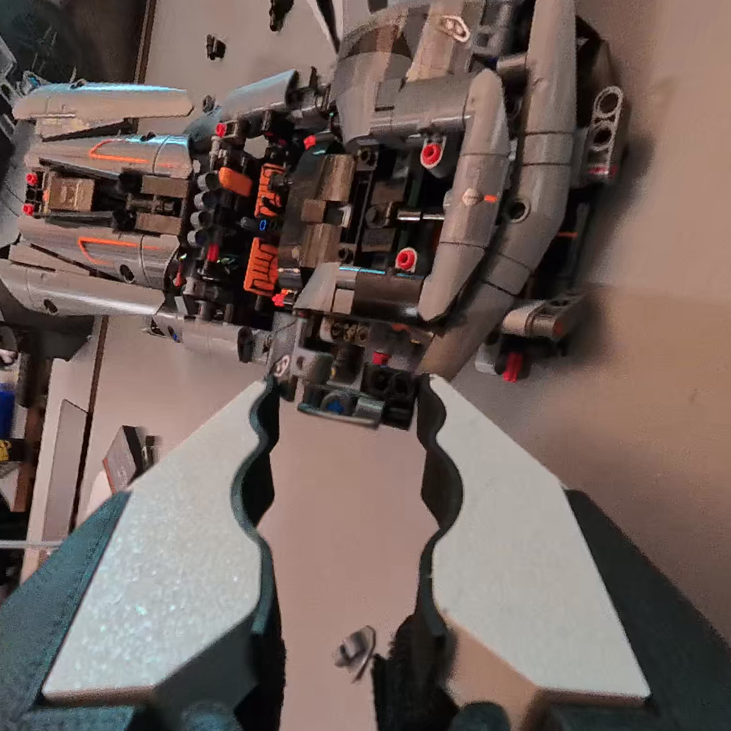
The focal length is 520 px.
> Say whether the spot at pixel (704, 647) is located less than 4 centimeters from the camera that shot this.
No.
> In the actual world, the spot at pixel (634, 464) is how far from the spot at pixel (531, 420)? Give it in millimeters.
34 millimeters.
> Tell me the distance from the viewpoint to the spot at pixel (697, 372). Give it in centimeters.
13.8 centimeters.
